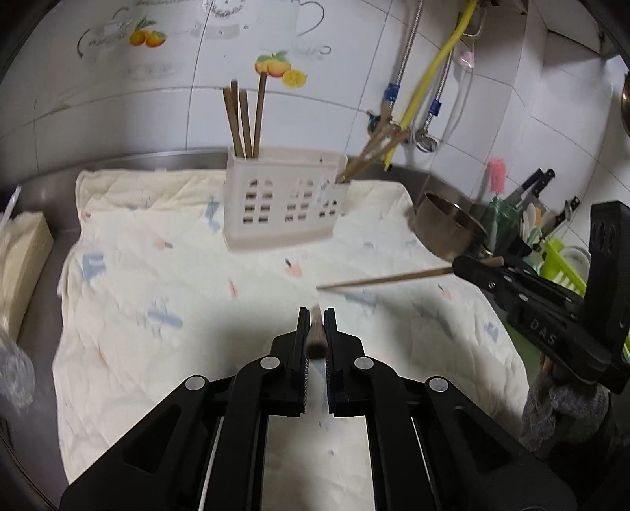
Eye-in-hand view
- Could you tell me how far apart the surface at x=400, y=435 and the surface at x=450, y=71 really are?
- 75.4 centimeters.
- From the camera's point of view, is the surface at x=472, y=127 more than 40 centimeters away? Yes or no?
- Yes.
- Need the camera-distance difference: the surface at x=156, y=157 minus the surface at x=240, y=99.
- 11.5 centimeters.
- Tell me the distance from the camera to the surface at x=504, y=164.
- 46.4 centimeters.
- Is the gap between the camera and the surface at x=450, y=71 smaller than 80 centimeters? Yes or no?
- Yes.
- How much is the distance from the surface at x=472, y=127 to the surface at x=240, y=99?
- 61.8 centimeters.
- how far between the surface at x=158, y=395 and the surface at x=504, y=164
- 80.0 centimeters.
